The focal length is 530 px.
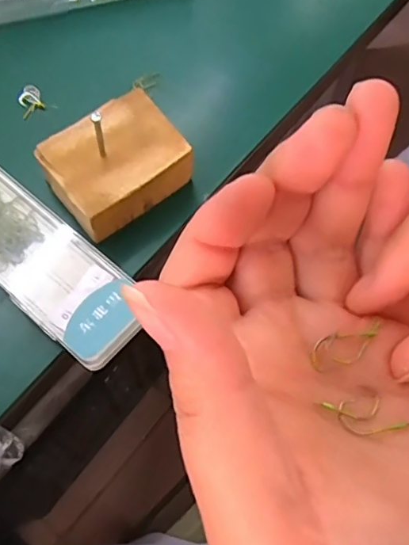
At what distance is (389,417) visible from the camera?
0.441ft

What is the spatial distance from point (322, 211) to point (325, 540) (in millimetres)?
82

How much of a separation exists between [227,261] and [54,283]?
0.215 m

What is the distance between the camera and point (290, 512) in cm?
9.3

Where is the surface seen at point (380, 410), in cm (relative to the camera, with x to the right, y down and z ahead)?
(4.5, 3.5, 13.5)

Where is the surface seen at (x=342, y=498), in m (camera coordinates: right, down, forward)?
(0.027, 0.045, 0.104)

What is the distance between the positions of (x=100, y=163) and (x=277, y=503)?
280 millimetres

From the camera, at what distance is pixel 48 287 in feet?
1.084

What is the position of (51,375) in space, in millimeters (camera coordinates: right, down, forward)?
(-97, 65, 326)

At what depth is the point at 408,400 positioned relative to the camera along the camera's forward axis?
0.449ft

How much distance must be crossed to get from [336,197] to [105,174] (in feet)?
0.729

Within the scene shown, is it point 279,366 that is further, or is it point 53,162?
point 53,162

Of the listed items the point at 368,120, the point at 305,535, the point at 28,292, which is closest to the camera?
the point at 305,535

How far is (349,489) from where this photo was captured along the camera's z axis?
0.355 ft

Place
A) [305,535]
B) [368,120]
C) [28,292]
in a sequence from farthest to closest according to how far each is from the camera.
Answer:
[28,292] → [368,120] → [305,535]

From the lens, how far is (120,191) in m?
0.331

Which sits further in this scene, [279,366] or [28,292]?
[28,292]

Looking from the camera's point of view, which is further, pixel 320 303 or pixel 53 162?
pixel 53 162

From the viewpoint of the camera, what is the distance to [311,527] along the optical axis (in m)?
0.094

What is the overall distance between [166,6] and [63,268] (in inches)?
10.47

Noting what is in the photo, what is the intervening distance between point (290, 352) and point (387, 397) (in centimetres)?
2.8

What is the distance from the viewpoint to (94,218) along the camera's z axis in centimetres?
32.8

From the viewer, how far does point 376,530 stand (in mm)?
100
